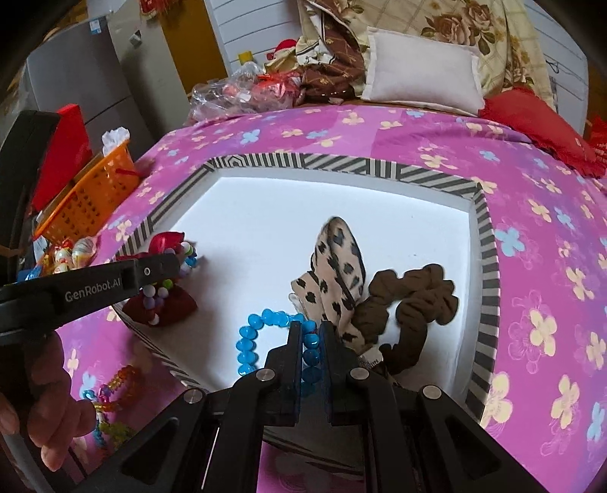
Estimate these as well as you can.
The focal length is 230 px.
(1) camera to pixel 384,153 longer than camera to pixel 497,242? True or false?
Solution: True.
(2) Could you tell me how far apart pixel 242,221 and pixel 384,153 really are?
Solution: About 206 mm.
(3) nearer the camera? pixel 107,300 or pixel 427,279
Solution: Pixel 107,300.
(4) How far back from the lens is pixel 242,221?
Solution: About 234 mm.
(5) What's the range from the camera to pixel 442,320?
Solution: About 130 mm.
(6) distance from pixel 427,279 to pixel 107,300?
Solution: About 180 mm.
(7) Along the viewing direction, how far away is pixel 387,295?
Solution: About 140 mm.
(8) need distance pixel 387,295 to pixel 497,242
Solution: About 132 mm.
